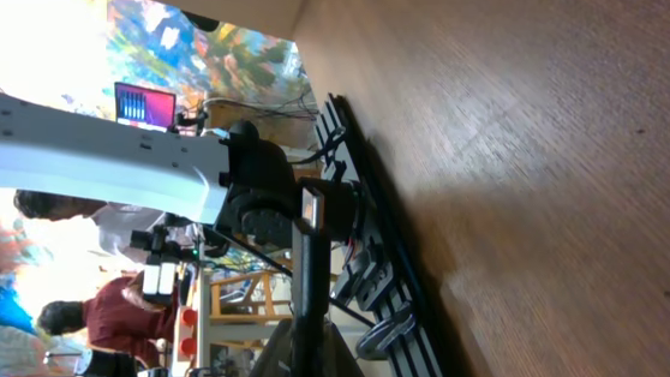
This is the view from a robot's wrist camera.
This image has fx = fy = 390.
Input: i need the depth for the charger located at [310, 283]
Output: 8.6 centimeters
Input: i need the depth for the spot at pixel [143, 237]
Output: 142.3 centimeters
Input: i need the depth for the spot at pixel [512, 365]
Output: 24.9 centimeters
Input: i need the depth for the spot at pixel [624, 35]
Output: 21.5 centimeters
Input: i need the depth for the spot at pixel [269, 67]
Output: 239.8 centimeters
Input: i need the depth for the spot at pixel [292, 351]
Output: 7.4 centimeters
